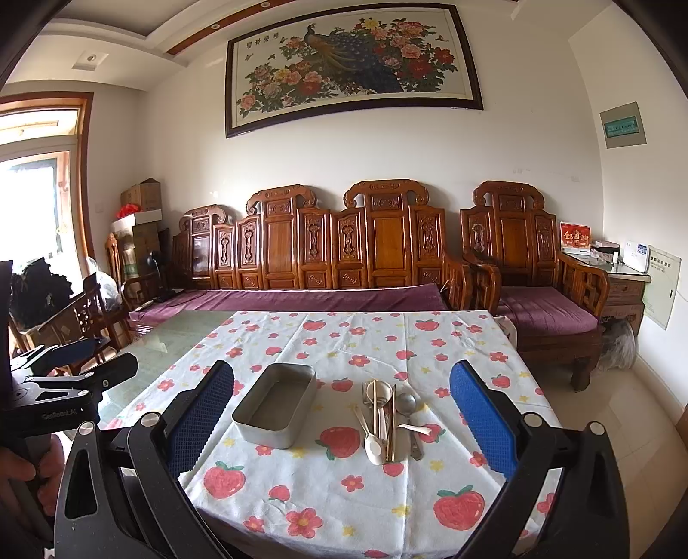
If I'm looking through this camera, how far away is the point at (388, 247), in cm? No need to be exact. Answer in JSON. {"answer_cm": 155}
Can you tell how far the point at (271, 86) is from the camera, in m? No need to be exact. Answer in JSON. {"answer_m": 1.42}
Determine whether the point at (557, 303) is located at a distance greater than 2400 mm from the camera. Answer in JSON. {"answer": false}
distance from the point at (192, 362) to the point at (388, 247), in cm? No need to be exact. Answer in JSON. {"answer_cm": 122}
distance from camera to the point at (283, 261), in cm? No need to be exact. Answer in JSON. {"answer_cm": 170}
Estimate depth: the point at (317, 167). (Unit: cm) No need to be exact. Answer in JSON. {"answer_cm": 159}
